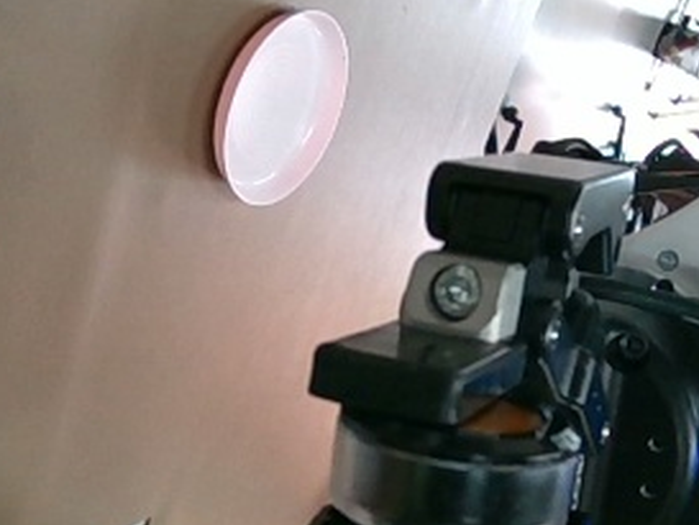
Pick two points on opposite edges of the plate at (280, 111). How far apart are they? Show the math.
Physical size ≈ 18.5 cm
Edges: (235, 193), (326, 12)
Apparent size = √((326 − 235)² + (193 − 12)²) = 203 px
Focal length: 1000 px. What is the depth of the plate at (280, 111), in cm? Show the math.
Distance = focal length × physical size / apparent size = 1000 × 18.5 / 203 = 91.1 cm
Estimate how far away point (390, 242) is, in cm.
132.1
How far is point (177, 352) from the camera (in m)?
0.961
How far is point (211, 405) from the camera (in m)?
1.071
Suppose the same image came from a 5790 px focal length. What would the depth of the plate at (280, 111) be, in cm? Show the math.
Distance = focal length × physical size / apparent size = 5790 × 18.5 / 203 = 527.7 cm
